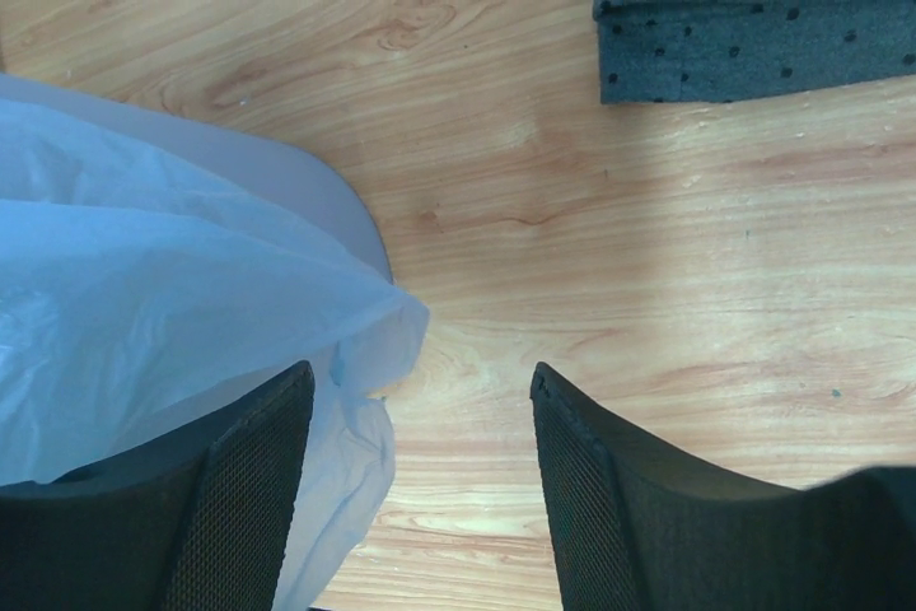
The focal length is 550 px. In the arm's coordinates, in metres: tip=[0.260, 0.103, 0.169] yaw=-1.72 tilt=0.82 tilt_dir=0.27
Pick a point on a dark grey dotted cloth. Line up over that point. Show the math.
Dark grey dotted cloth: at (704, 50)
Spot straight below the gripper: (548, 302)
Gap right in the image ≈ 0.069 m
Gap up in the image ≈ 0.114 m
Image right, in the arm's axes = (cos(yaw), sin(yaw)) = (cos(-1.72), sin(-1.72)) = (-0.149, -0.989)
Image up, in the arm's axes = (-sin(yaw), cos(yaw)) = (0.989, -0.149)
Move = gap right * image right + gap up * image up = 0.069 * (-0.149, -0.989) + 0.114 * (0.989, -0.149) = (0.102, -0.085) m
Goal = tip + move = (0.260, 0.103) + (0.102, -0.085) = (0.362, 0.018) m
Length of the move = sqrt(0.102^2 + (-0.085)^2) = 0.133 m
Already lined up (within 0.02 m)? 0.133 >= 0.02, so no
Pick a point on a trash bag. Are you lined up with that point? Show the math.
Trash bag: at (124, 289)
Spot straight below the gripper: (548, 302)
Gap right in the image ≈ -0.077 m
Gap up in the image ≈ 0.023 m
Image right, in the arm's axes = (cos(yaw), sin(yaw)) = (cos(-1.72), sin(-1.72)) = (-0.149, -0.989)
Image up, in the arm's axes = (-sin(yaw), cos(yaw)) = (0.989, -0.149)
Move = gap right * image right + gap up * image up = -0.077 * (-0.149, -0.989) + 0.023 * (0.989, -0.149) = (0.034, 0.073) m
Goal = tip + move = (0.260, 0.103) + (0.034, 0.073) = (0.294, 0.176) m
Length of the move = sqrt(0.034^2 + 0.073^2) = 0.081 m
Lined up (within 0.02 m)? 0.081 >= 0.02, so no
